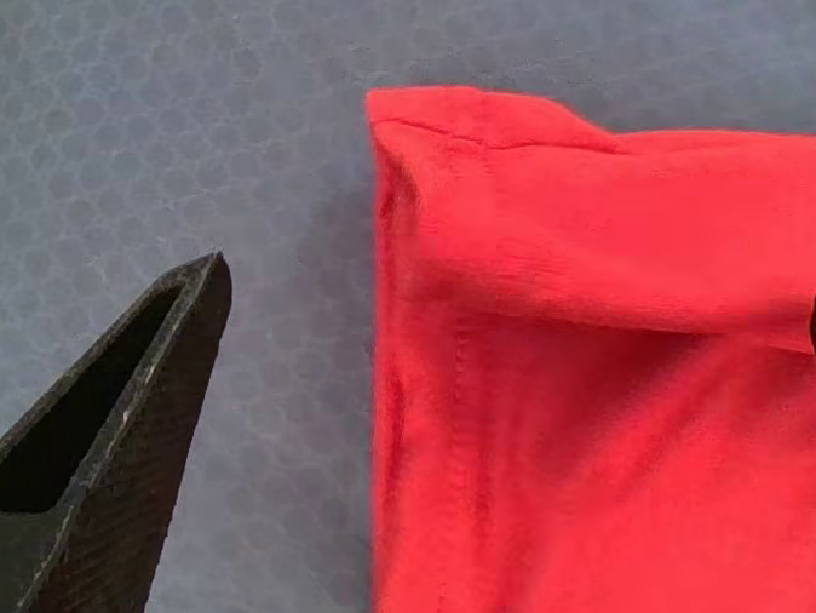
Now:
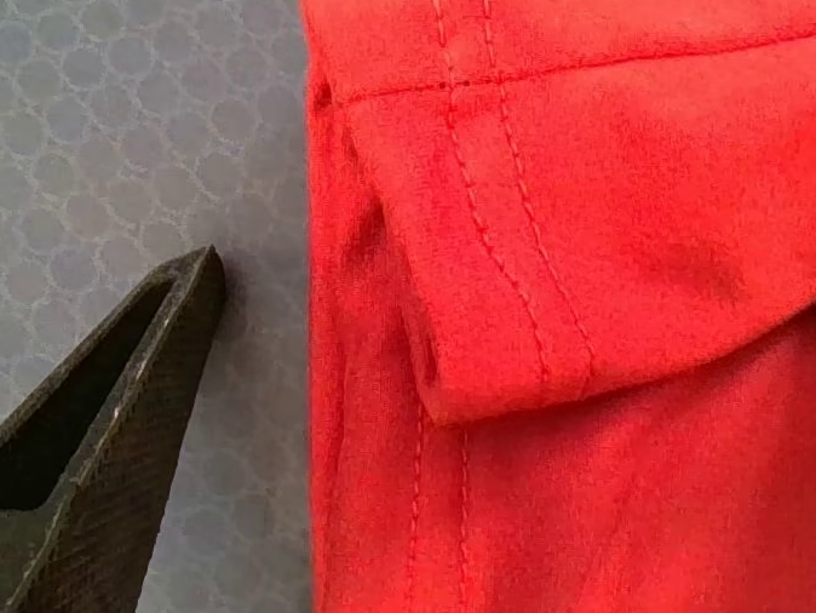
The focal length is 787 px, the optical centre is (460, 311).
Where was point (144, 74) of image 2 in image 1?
[257, 180]
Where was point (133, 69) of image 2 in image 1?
[248, 177]
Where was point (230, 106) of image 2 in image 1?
[321, 206]
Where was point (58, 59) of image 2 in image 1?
[191, 167]
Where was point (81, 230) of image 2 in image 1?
hidden
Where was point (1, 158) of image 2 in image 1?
[145, 238]
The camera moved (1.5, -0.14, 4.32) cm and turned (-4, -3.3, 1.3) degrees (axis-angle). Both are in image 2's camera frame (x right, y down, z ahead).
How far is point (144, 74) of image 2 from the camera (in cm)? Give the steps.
Same point in image 1: (257, 180)
Lens distortion: small
With the camera's turn undone = (257, 180) rotated by (4, 3.3, -1.3) degrees = (299, 129)
Disparity in x = 299 - 144 = 155 px
Pixels from centre = 299 - 460 = -161 px
Depth = (focal length * move right - pixels from centre * move ahead) / disparity = (787 * 1.5 - (-161) * 4.32) / 155 = (1180.5 - (-695.52)) / 155 = 1876.02 / 155 = 12.1 cm
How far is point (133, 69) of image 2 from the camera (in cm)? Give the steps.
Same point in image 1: (248, 177)
Lens distortion: small
With the camera's turn undone = (248, 177) rotated by (4, 3.3, -1.3) degrees = (290, 126)
Disparity in x = 290 - 133 = 157 px
Pixels from centre = 290 - 460 = -170 px
Depth = (focal length * move right - pixels from centre * move ahead) / disparity = (787 * 1.5 - (-170) * 4.32) / 157 = (1180.5 - (-734.4)) / 157 = 1914.9 / 157 = 12.2 cm
